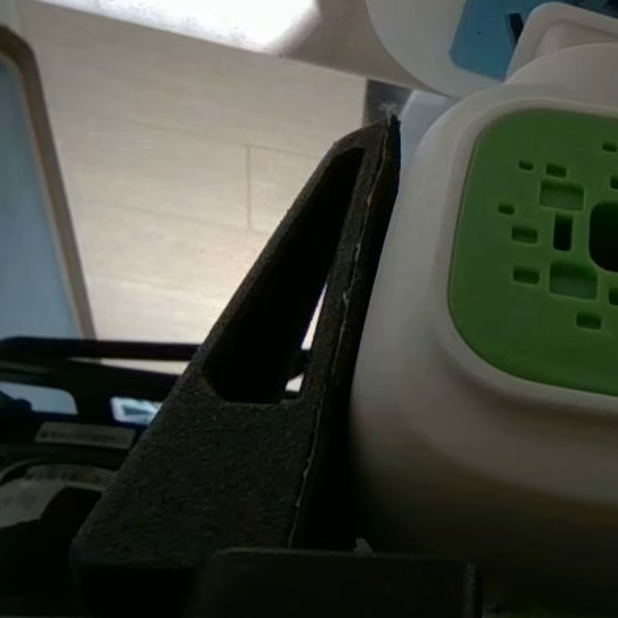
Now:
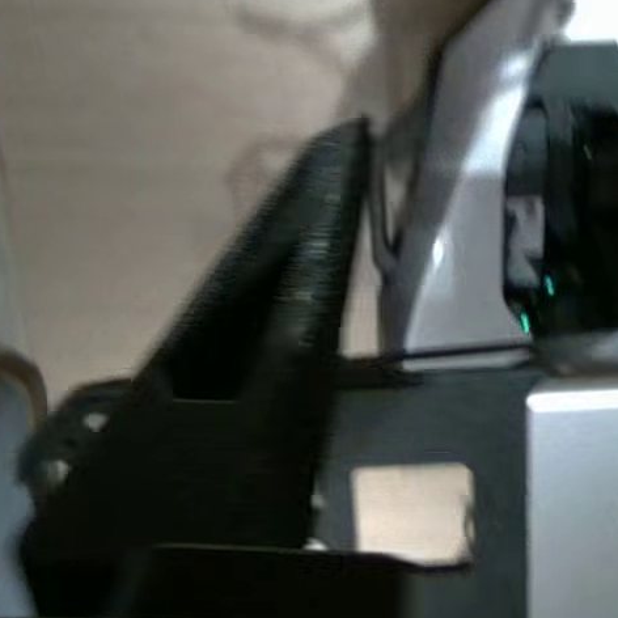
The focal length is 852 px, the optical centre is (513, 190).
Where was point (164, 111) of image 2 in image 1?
out of view
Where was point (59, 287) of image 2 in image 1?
out of view
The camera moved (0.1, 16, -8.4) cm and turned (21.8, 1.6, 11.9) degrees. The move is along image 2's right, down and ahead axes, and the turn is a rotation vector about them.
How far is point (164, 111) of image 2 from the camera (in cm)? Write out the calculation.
Same point in image 1: out of view, so can't triangulate
Depth by eye: about 116.3 cm
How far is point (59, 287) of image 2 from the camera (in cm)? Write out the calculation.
Same point in image 1: out of view, so can't triangulate
Depth by eye: about 125.8 cm
